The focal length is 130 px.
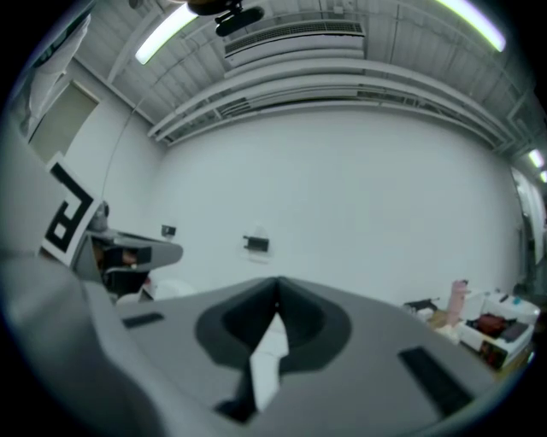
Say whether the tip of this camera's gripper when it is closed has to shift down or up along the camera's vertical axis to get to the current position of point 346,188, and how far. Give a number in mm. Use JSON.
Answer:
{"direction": "up", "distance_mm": 251}

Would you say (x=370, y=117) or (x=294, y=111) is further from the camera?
(x=294, y=111)

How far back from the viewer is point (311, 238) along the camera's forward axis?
2.818 ft

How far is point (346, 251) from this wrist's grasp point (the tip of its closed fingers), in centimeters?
83.9

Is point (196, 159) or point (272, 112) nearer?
point (272, 112)

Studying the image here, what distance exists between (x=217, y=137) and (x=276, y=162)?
104.5cm

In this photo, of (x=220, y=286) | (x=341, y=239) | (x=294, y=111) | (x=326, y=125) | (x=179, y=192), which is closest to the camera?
(x=341, y=239)

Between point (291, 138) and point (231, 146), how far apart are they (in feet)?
2.32

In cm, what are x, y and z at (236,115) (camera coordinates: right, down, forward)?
(-51.6, -128.9, 139.0)

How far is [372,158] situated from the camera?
874 mm

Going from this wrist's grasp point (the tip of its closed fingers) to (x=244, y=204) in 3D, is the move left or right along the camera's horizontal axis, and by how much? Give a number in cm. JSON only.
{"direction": "left", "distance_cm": 26.7}

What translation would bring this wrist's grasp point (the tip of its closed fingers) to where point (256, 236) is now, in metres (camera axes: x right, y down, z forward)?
(-0.128, 0.103, 0.783)

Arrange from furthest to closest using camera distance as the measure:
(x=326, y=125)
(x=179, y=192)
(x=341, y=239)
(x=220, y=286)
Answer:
1. (x=179, y=192)
2. (x=326, y=125)
3. (x=220, y=286)
4. (x=341, y=239)

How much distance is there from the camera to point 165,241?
128.5cm

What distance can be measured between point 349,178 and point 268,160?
713 millimetres

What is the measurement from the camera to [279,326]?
73.9 centimetres

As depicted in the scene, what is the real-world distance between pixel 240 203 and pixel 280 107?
1153 mm

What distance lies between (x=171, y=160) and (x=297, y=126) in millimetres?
2108

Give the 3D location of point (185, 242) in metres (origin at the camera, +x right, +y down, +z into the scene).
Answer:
(-0.958, 0.296, 1.175)

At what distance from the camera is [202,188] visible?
1295 millimetres

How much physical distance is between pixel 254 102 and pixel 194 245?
69.13 inches

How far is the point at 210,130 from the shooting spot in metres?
1.62

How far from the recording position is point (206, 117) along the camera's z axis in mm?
1715

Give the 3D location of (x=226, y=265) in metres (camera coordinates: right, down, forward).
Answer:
(-0.412, 0.415, 0.980)

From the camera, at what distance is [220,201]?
1.16 m

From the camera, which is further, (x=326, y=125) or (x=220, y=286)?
(x=326, y=125)

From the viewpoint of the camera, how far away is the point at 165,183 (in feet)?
5.28
